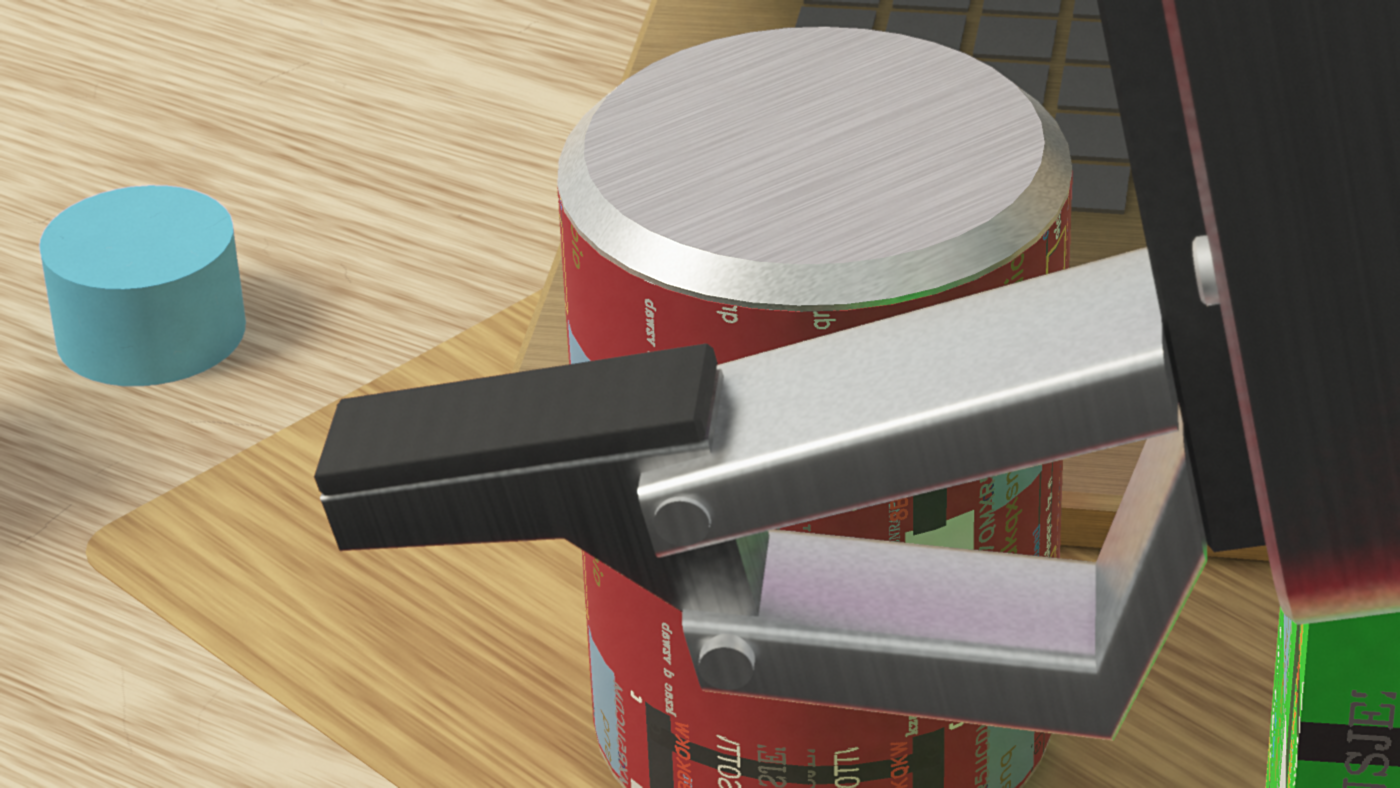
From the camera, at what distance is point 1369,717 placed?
0.369 m

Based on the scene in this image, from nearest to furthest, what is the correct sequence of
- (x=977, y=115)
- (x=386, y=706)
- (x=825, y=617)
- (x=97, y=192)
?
(x=825, y=617) < (x=977, y=115) < (x=386, y=706) < (x=97, y=192)

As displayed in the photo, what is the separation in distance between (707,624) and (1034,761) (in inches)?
10.34

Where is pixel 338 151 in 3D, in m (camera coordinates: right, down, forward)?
(-0.075, -0.050, 0.710)

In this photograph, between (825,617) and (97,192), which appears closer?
(825,617)

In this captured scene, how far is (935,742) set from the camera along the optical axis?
51.5 cm

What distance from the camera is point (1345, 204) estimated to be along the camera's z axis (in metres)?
0.237

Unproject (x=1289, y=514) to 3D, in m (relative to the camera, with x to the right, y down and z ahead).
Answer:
(0.043, 0.009, 0.253)

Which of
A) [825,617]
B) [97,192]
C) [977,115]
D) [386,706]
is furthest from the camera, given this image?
[97,192]

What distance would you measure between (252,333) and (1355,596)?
42.1 centimetres

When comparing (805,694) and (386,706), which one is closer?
(805,694)

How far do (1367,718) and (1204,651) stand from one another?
200mm

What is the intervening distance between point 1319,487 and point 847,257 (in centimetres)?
21.9

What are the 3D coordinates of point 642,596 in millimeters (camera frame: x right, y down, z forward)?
(-9, 30, 509)

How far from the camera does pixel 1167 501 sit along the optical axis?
271mm

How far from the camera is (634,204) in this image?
480 mm

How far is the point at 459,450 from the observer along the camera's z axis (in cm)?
27.8

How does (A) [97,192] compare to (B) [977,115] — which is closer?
(B) [977,115]

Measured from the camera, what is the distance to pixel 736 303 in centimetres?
46.7

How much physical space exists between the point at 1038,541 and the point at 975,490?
2.4 centimetres

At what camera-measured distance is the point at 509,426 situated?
0.916 ft

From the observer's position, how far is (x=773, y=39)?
1.698 ft

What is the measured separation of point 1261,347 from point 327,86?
1.661 ft
